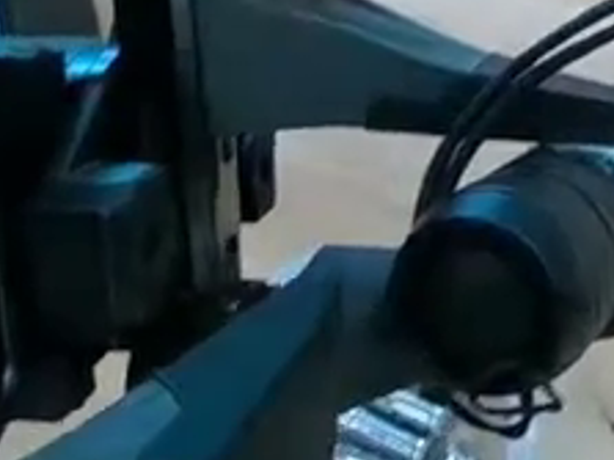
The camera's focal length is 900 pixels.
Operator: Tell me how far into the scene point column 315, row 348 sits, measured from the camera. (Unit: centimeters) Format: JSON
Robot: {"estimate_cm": 9.2}
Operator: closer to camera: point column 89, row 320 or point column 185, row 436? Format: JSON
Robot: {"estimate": "point column 185, row 436"}
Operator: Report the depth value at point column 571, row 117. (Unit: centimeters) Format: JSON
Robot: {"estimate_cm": 13.9}
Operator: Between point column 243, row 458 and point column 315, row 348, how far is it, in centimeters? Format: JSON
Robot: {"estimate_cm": 2.0}
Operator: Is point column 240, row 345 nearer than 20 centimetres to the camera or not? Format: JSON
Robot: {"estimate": true}
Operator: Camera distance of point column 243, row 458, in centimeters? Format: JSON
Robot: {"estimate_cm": 7.4}
